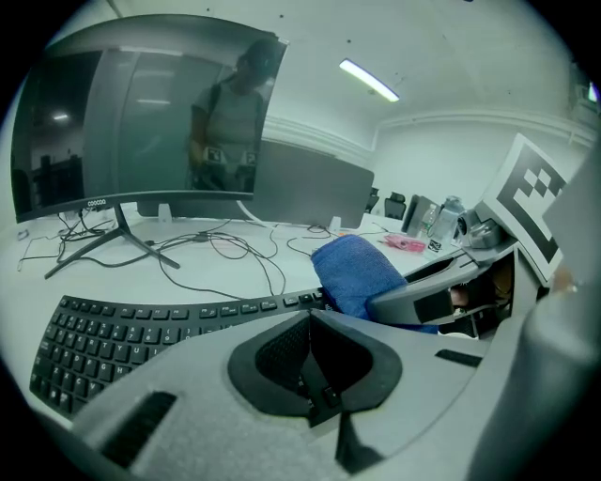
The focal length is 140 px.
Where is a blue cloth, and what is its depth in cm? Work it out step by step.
Location: (353, 271)
Edge pixels: (329, 297), (378, 251)
Span in the image = √((378 - 329)² + (297 - 251)²) = 67 px
True span ≈ 6.8 cm
Distance = focal length · true span / span in the image = 140 · 6.8 / 67 = 14.2 cm
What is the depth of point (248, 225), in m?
0.404
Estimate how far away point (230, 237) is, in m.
0.318
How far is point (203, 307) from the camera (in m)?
0.113
